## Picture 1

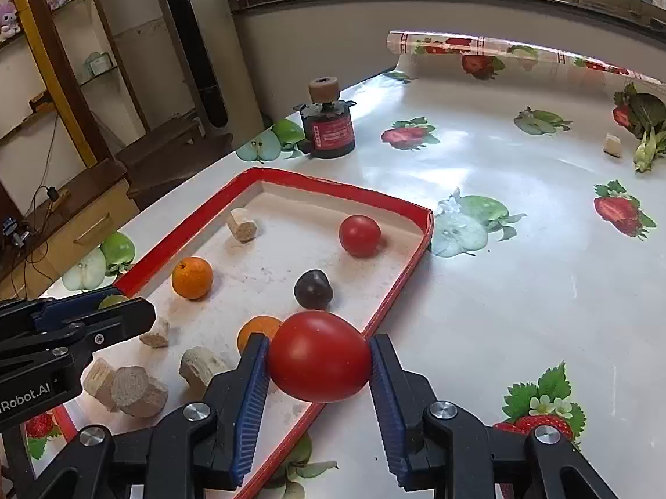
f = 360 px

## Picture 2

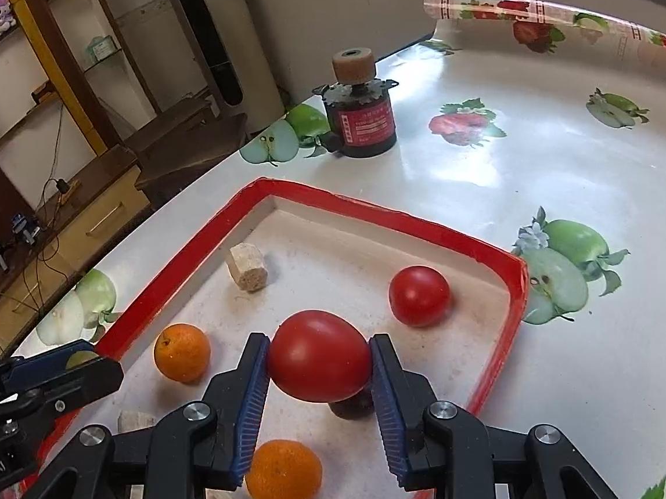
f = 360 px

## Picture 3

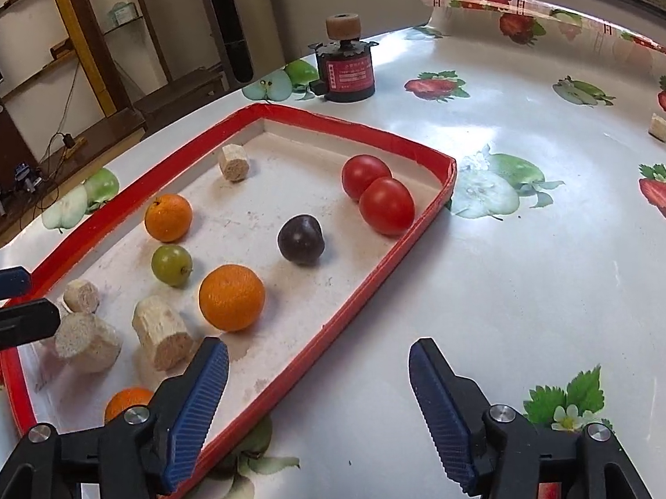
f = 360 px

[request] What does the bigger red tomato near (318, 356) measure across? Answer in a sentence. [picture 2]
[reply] The width across the bigger red tomato near (318, 356) works out to 3.3 cm.
